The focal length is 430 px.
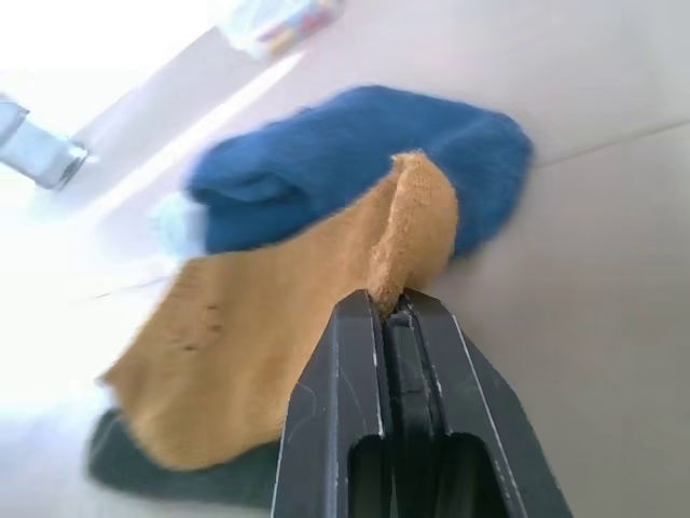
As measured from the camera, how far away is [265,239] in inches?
7.87

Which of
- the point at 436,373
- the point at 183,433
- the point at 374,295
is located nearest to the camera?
the point at 436,373

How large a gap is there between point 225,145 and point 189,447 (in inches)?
5.28

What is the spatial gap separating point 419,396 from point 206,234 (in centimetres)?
17.4

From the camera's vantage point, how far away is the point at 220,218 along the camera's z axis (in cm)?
20.9

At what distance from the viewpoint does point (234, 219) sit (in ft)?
0.673

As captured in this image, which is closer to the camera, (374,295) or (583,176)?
(374,295)

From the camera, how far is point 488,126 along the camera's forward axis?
169 millimetres

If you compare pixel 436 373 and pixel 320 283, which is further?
pixel 320 283

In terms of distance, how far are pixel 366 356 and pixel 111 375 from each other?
13.4 cm

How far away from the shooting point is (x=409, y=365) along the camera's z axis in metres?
0.067

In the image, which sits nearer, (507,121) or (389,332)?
(389,332)

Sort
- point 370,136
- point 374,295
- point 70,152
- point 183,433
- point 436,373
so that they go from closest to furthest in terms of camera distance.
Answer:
point 436,373, point 374,295, point 183,433, point 370,136, point 70,152

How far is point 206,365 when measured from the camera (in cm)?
15.6

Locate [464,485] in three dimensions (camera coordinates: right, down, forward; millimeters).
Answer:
(17, 31, 57)

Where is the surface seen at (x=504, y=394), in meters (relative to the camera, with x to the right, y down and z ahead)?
(0.024, 0.020, 0.062)

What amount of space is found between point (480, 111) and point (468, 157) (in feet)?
0.081

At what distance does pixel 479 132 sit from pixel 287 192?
0.084 meters

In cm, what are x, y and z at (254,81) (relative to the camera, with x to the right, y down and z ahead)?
(-8.2, -17.1, 40.9)

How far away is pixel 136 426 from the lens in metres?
0.146

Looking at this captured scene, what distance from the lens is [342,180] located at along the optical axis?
18.4 cm

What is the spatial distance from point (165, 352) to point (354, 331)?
0.115m

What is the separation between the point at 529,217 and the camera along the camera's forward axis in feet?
0.517
